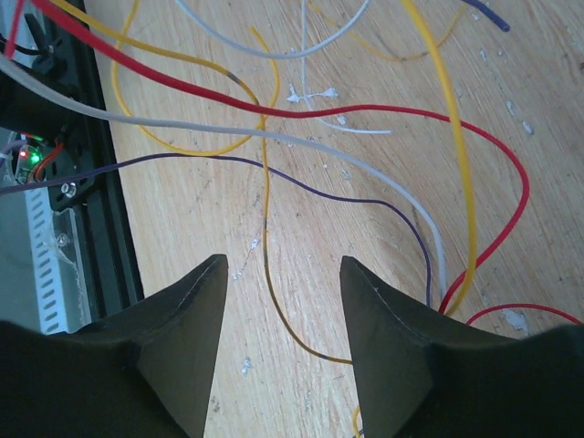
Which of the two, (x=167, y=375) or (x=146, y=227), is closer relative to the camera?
(x=167, y=375)

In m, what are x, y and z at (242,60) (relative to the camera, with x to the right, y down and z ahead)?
(-0.043, -0.134, 0.297)

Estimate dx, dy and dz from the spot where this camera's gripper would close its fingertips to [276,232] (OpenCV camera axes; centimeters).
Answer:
(-0.7, -1.0, 10.9)

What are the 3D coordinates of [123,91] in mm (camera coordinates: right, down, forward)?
(-171, -130, 357)

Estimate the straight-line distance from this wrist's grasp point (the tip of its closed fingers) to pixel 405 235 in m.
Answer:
0.10

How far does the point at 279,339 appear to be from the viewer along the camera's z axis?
24.4 cm

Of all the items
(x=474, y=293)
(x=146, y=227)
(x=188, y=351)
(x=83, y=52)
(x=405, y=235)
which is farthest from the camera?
(x=83, y=52)

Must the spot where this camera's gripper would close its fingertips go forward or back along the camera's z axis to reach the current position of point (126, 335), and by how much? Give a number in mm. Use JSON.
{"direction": "back", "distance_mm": 80}

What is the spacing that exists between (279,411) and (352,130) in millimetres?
194

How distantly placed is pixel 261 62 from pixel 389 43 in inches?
4.02

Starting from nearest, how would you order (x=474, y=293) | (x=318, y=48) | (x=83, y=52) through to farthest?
(x=474, y=293)
(x=318, y=48)
(x=83, y=52)

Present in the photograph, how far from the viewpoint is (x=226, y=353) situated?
25.9 centimetres

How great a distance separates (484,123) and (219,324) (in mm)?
187

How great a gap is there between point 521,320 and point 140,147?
326 millimetres

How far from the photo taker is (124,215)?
32.9cm

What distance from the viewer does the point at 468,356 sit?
42 millimetres

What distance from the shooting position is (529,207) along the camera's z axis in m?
0.20

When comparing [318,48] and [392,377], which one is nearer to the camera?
[392,377]

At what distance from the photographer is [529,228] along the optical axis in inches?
7.60

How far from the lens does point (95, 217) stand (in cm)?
34.2

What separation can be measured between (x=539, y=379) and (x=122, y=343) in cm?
6.0

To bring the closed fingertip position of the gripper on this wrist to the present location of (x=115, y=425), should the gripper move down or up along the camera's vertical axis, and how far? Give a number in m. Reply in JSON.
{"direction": "down", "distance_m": 0.019}

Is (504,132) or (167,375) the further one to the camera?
(504,132)

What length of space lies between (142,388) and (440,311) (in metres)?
0.18

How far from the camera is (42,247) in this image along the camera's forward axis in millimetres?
365

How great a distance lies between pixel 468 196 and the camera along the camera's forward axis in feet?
0.67

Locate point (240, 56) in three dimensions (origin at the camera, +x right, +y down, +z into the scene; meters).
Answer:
(-0.045, -0.139, 0.299)
